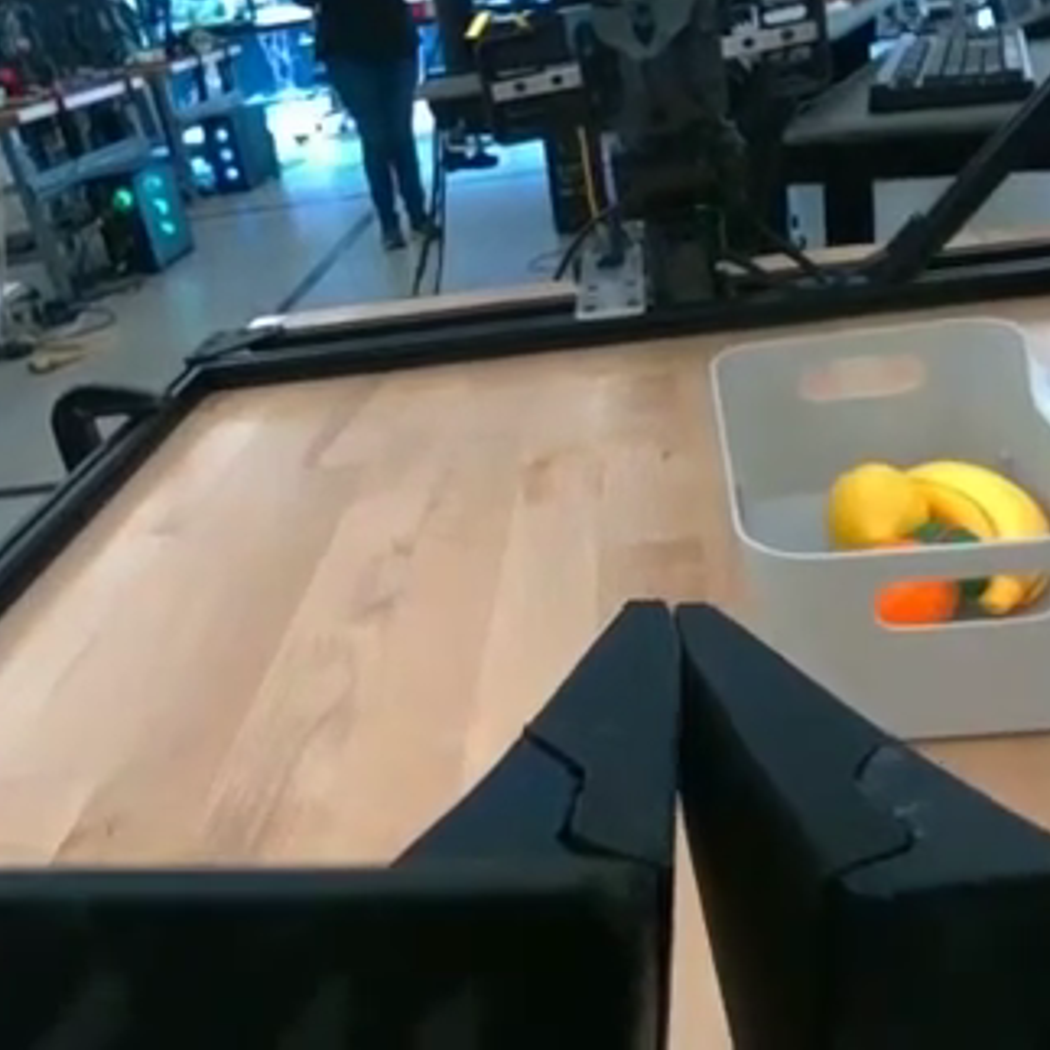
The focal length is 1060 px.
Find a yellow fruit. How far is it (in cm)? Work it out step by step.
Pixel: (876, 502)
Edge pixels: (827, 505), (924, 505)
Size in the image = 924 - 827 = 97 px
Real size: about 4.0 cm
Depth = focal length * real size / size in the image = 1060 * 4.0 / 97 = 43.7 cm
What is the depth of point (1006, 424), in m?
0.48
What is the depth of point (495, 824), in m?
0.06
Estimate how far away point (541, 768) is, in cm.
7.0
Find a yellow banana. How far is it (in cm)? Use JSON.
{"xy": [983, 502], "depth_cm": 42.9}
